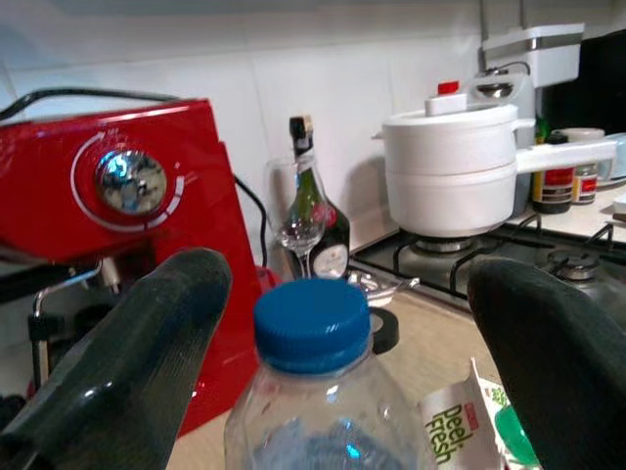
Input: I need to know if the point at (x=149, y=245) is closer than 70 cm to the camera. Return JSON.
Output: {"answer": true}
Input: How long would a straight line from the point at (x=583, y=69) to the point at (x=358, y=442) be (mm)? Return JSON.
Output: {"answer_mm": 1079}
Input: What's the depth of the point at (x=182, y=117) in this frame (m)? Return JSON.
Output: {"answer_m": 0.304}
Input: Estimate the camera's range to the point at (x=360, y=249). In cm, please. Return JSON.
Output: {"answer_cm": 66.8}
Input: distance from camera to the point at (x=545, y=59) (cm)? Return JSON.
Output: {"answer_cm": 80.6}
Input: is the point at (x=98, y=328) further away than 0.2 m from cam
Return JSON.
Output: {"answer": false}
